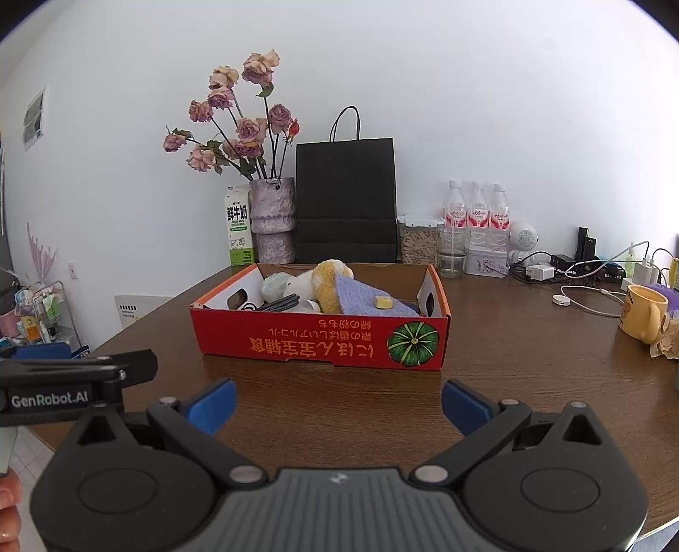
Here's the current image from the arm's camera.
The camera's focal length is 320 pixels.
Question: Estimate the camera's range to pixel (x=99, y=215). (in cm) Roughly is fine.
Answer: Approximately 106 centimeters

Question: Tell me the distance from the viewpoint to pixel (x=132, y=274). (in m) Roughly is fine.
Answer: Approximately 1.13 meters

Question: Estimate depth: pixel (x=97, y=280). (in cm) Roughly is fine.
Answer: Approximately 120 centimeters

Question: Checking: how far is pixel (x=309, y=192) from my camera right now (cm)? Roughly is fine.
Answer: Approximately 76 centimeters

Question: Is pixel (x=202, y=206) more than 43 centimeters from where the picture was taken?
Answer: Yes

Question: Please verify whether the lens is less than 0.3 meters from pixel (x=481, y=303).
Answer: No

